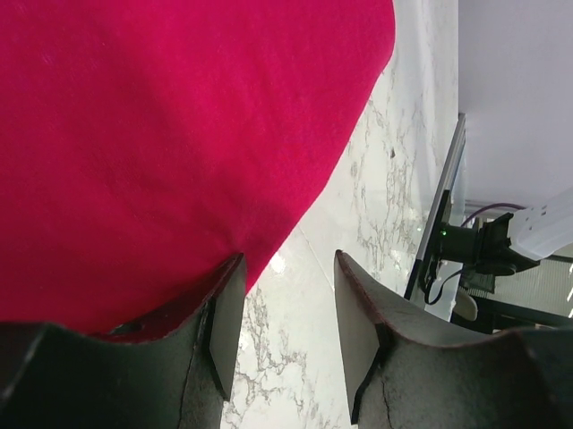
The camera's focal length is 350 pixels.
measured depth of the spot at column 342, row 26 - 0.17 m
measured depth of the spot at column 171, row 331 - 0.07 m
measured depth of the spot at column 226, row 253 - 0.14 m
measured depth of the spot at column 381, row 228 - 0.36 m
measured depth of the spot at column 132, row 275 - 0.11 m
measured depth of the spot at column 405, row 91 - 0.36 m
